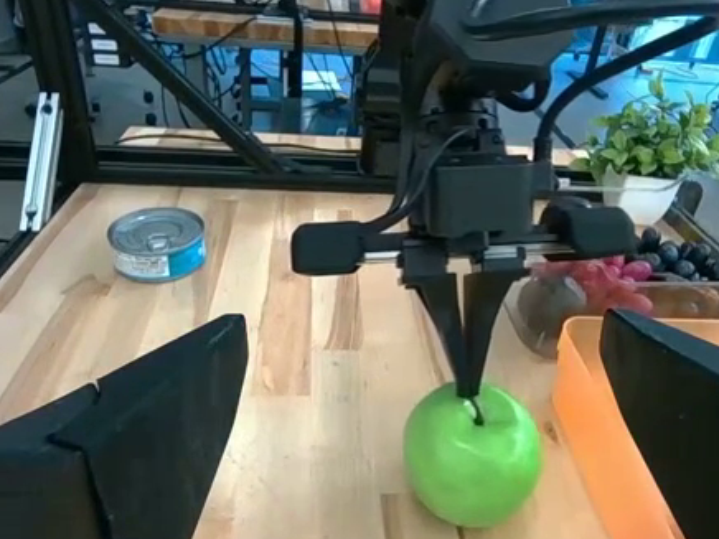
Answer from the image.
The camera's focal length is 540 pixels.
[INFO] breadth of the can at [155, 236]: 79 mm
